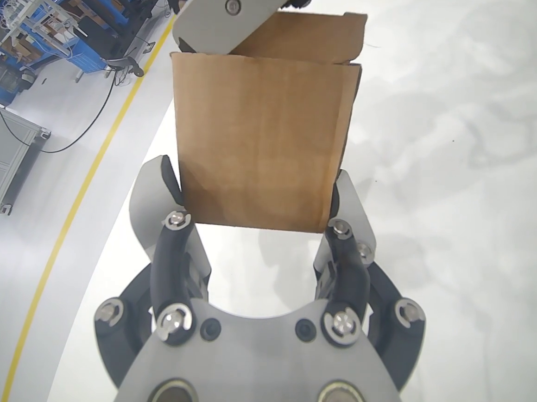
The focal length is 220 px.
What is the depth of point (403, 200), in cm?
18.4
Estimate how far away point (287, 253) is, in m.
0.202
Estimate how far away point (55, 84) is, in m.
3.075
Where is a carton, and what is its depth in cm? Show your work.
Location: (262, 143)
Endpoints: (175, 110), (348, 124)
Span in the image = √((348 - 175)² + (124 - 110)²) = 174 px
Real span ≈ 8.0 cm
Depth = focal length · real span / span in the image = 220 · 8.0 / 174 = 10.1 cm
